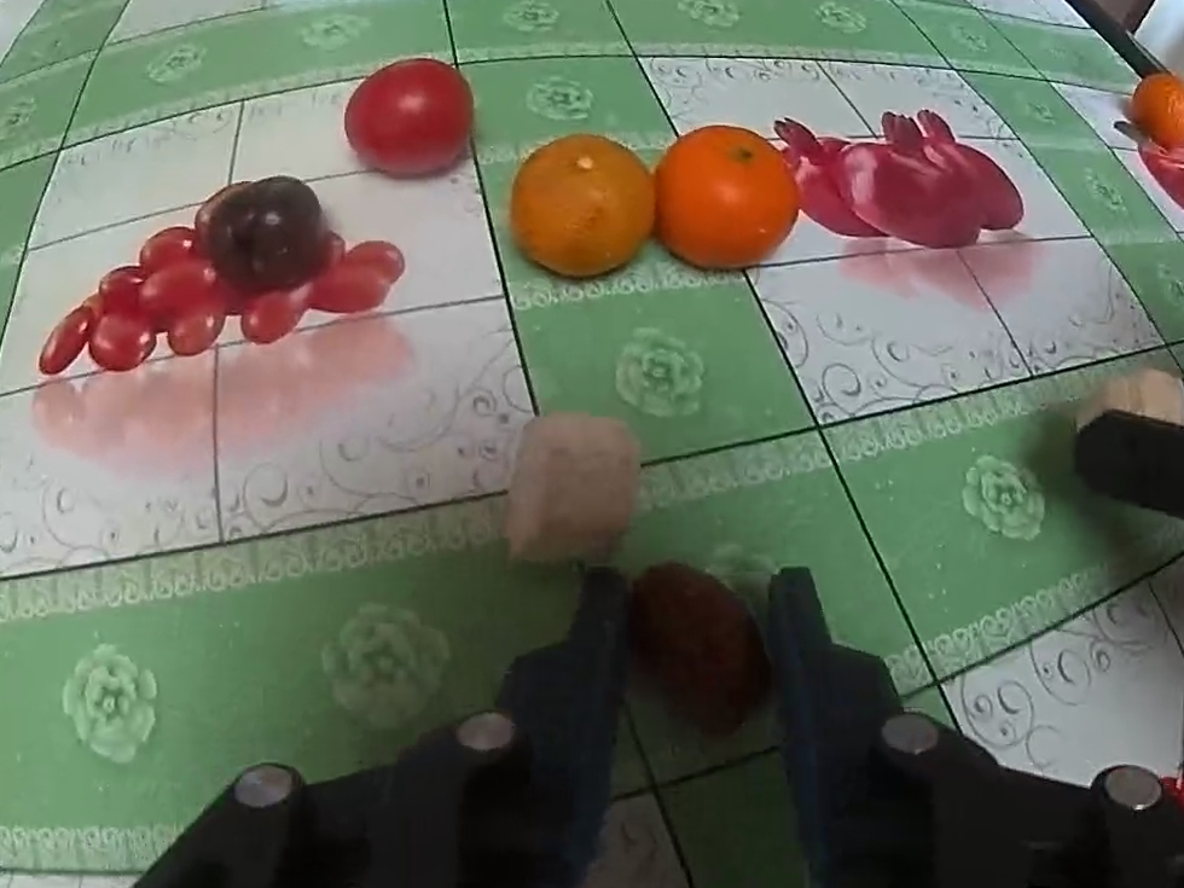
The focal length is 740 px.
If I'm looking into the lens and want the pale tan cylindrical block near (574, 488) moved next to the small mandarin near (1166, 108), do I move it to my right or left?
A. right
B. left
B
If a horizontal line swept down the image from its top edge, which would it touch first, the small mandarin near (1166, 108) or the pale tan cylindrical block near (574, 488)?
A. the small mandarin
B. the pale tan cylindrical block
A
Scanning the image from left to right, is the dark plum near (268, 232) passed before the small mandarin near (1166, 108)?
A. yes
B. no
A
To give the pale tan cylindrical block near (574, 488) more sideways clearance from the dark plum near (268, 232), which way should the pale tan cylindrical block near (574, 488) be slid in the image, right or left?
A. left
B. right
B
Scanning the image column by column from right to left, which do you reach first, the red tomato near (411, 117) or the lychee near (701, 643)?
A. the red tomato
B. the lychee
B
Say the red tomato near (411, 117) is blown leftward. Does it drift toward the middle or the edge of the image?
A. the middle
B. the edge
B
